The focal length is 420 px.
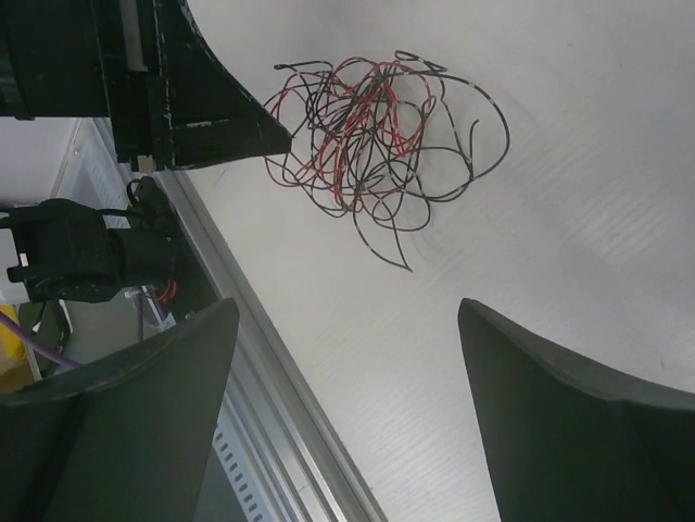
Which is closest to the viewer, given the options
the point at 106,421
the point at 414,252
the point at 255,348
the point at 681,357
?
the point at 106,421

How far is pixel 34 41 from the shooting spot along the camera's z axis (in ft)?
0.553

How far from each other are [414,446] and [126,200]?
465 millimetres

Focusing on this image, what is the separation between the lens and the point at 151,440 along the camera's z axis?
0.086 metres

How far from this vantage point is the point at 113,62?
0.180 m

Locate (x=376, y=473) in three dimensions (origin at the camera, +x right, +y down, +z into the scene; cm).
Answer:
(2.1, 16.9, 33.2)

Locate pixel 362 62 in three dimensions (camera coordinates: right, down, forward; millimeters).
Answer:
(9, -151, 317)

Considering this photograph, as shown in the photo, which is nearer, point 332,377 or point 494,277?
point 494,277

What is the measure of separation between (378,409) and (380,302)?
84 mm

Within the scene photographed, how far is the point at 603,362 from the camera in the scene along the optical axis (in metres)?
0.236

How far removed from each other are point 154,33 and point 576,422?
21.2 centimetres

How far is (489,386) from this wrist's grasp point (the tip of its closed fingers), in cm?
5.5

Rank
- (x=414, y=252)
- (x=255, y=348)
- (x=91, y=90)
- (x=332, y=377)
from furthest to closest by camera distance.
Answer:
(x=255, y=348), (x=332, y=377), (x=414, y=252), (x=91, y=90)

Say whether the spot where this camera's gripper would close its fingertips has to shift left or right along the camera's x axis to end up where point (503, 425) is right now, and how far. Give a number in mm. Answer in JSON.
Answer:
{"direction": "right", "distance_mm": 41}

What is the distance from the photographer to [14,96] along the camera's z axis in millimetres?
175

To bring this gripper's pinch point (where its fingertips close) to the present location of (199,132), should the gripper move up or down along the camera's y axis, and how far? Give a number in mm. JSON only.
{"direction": "up", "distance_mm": 87}

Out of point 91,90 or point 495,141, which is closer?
point 91,90

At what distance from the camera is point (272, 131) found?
25.0 cm

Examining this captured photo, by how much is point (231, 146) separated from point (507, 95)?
0.170 m

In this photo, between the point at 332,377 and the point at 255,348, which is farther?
the point at 255,348

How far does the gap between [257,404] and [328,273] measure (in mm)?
160

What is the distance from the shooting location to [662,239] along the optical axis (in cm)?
21.7

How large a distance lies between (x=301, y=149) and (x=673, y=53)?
25.2cm

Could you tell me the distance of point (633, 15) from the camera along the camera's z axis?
0.717ft

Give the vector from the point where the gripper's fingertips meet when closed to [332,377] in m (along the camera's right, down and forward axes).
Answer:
(-0.013, 0.079, 0.202)

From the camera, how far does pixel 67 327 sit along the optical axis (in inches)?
26.59

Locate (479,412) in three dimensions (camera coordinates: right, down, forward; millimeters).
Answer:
(40, 46, 127)
